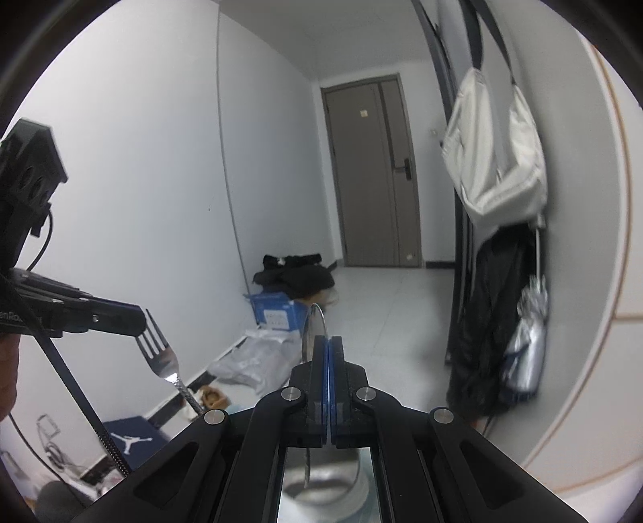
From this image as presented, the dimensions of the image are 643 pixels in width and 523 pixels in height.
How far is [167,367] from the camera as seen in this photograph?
0.477ft

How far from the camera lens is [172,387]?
3.027 feet

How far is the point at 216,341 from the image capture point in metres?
1.212

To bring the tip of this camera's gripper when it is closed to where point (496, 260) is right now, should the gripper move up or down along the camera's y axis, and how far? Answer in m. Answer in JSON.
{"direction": "up", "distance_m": 0.070}

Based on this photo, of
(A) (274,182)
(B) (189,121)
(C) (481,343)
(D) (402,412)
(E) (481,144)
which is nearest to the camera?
(D) (402,412)

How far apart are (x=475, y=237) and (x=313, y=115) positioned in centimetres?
209.9

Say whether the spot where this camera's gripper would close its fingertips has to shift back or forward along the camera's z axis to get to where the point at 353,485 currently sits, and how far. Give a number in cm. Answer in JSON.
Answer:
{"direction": "forward", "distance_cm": 7.1}

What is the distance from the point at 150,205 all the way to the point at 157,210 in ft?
0.146

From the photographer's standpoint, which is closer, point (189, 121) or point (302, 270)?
point (189, 121)

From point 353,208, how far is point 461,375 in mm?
2287

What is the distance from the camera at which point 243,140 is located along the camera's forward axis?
1.339 m

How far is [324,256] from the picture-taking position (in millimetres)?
2497

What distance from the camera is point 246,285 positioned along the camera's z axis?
145.4 cm

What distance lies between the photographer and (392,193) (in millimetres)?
2294

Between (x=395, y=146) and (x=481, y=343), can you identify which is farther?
(x=395, y=146)

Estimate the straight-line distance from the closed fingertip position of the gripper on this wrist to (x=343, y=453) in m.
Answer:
0.192

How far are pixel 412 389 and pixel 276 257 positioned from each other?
1189 millimetres

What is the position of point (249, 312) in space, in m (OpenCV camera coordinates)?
(-0.490, 0.206, 1.471)

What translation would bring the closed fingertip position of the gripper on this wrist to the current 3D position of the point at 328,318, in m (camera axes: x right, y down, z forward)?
(-0.005, 0.239, 1.575)

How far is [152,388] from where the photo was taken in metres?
0.824

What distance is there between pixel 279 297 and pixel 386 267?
1481 mm

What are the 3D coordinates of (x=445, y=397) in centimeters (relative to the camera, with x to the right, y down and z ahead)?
(49.2, 50.1, 87.9)

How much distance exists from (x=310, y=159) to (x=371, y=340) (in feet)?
5.696

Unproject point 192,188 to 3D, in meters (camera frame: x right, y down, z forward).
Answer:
(-0.681, -0.453, 1.040)

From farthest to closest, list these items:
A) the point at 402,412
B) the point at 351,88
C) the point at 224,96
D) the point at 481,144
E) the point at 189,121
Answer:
the point at 351,88 > the point at 224,96 > the point at 189,121 > the point at 481,144 > the point at 402,412

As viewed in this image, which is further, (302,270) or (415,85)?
(415,85)

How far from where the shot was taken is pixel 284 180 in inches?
71.15
